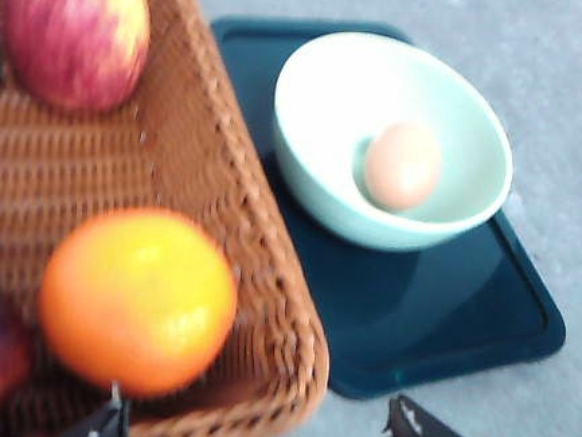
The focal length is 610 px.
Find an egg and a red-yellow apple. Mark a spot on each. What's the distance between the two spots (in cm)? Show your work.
Egg: at (405, 164), depth ≈ 35.1 cm
Red-yellow apple: at (75, 27), depth ≈ 27.8 cm
Offset in the image plane ≈ 17.3 cm
Depth offset = 35.1 - 27.8 = 7.3 cm
Straight-line distance = √(offset in the image plane² + depth offset²) = √(17.3² + 7.3²) = 18.8 cm
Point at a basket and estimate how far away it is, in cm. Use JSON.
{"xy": [20, 176], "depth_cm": 30.3}
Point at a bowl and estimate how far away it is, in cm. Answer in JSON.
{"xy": [328, 109], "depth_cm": 37.6}
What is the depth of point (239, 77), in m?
0.40
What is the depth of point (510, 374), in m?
0.35
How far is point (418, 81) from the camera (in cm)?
38.0
